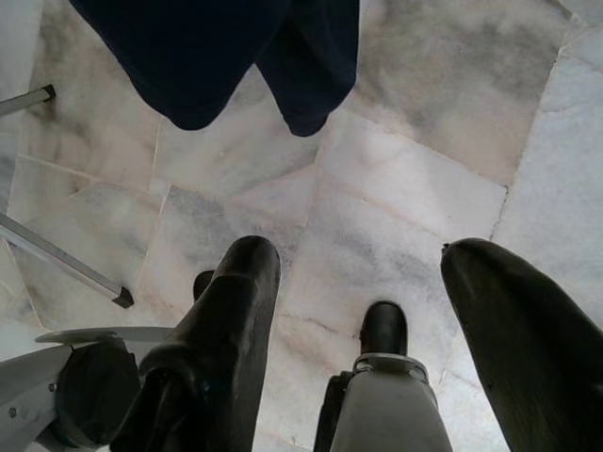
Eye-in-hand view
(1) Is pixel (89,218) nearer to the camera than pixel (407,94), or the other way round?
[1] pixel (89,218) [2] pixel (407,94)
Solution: 2
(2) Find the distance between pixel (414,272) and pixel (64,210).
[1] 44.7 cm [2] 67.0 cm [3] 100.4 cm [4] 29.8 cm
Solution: 2
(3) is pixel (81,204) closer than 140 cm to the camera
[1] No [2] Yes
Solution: 2
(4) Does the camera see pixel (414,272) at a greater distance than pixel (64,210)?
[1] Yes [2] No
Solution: 2
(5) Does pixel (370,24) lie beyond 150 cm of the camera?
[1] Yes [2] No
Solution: 2
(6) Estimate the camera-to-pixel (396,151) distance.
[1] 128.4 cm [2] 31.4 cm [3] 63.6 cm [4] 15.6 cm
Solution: 3
